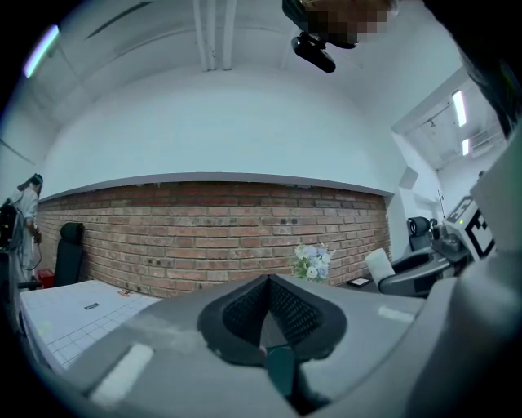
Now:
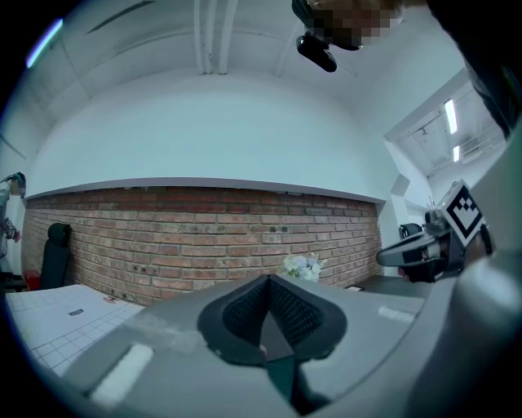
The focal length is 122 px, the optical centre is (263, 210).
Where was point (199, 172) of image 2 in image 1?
[211, 167]
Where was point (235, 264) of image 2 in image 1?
[247, 255]
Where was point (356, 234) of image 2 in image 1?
[365, 227]
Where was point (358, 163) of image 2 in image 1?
[366, 156]
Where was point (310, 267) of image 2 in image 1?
[320, 256]
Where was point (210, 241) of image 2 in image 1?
[223, 233]
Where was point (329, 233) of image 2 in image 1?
[337, 225]
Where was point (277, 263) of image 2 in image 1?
[288, 253]
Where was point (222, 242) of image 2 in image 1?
[234, 234]
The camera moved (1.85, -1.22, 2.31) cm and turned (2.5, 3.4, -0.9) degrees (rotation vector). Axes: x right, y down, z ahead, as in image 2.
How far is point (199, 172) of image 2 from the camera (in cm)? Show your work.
In image 1: (211, 167)
Lens distortion: too large to triangulate
Estimated depth ≈ 53.6 cm
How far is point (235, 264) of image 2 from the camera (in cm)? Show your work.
In image 1: (247, 255)
Lens distortion: small
Without the rotation = (247, 255) rotated by (-2.5, -3.4, 0.9) degrees = (238, 261)
Shift in x = 238 − 235 = 3 px, too small to triangulate
Estimated depth ≈ 58.9 cm
